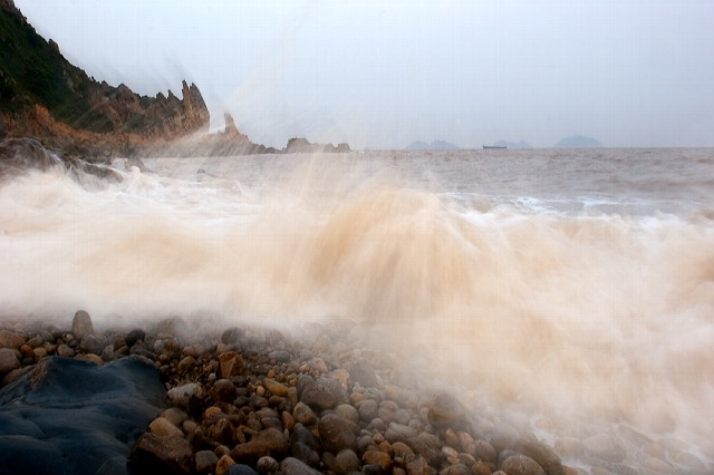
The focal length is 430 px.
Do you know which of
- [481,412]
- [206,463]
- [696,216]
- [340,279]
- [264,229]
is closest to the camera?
[206,463]

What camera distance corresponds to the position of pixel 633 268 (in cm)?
457

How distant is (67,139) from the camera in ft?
159

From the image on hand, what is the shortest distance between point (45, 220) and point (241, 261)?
10.1 ft

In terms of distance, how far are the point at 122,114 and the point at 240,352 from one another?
262 ft

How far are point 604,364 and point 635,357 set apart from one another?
0.29 metres

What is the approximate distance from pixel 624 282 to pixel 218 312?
3.72 meters

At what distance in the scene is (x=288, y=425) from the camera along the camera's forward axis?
1.97 metres

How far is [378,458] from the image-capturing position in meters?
1.80

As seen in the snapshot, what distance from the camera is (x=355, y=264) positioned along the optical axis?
407 cm

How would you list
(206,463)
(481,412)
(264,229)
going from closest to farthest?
(206,463), (481,412), (264,229)

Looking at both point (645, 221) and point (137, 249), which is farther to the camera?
point (645, 221)

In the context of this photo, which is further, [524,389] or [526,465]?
[524,389]

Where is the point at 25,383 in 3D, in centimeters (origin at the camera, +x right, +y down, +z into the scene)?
(-152, 67, 198)

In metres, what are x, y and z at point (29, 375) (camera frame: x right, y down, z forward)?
(-1.53, 0.64, 2.01)

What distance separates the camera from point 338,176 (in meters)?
12.5

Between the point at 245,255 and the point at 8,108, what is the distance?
43.9 meters

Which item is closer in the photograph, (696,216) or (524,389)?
(524,389)

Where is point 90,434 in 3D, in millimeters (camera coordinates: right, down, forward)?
(-1020, 755, 1653)

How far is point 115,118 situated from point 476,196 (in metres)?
71.0

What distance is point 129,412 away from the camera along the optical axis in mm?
1898

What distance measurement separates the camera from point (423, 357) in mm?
2805

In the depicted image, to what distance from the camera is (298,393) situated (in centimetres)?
221
